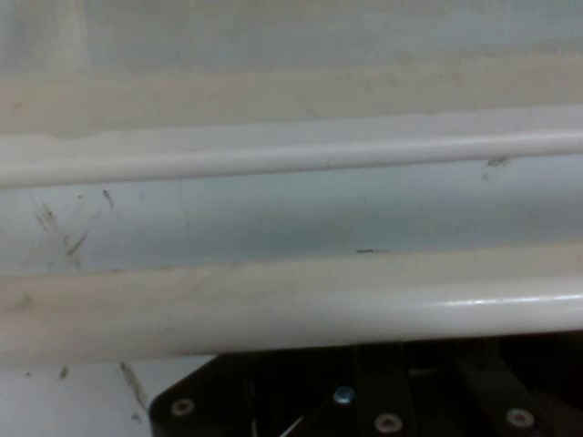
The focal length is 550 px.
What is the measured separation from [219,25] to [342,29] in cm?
6.6

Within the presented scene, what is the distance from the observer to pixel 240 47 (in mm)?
292

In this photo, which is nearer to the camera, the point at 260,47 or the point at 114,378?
the point at 114,378

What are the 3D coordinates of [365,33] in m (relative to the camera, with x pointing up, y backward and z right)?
(0.098, -0.293, 0.039)

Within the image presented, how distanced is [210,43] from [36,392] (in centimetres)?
18.7

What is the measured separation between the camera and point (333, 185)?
0.260 metres

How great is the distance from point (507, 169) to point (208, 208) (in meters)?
0.142

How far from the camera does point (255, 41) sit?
29.3 cm

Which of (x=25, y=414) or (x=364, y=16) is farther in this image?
(x=364, y=16)

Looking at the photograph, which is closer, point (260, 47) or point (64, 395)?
point (64, 395)

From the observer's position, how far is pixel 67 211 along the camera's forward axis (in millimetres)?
257

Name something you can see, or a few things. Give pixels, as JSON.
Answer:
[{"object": "cream handle bar", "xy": [291, 304]}, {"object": "black linkage", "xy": [383, 396]}]

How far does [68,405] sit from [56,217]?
0.085 meters

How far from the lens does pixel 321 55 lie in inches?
11.37

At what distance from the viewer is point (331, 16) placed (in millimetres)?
297

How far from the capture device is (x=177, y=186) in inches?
10.28

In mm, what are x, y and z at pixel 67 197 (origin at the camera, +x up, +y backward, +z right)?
(10, -260, -105)

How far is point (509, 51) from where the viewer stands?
28.3 centimetres
